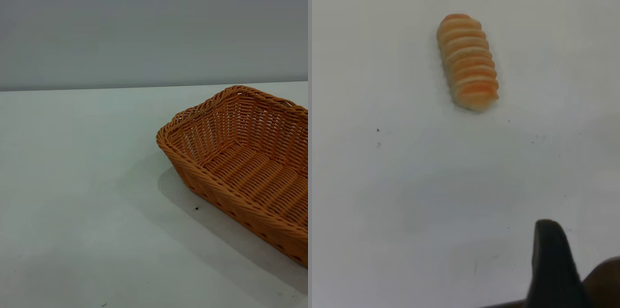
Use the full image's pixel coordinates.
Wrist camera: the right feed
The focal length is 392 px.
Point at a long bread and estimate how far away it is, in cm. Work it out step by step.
Pixel: (468, 63)
Edge pixels: (454, 14), (481, 111)
Apparent size = √((481 - 454)² + (111 - 14)²) = 101 px
Real size ≈ 12.6 cm
Depth = focal length · real size / apparent size = 392 · 12.6 / 101 = 48.9 cm
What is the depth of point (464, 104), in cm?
46.6
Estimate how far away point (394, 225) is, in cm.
41.2
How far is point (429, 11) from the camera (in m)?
0.575
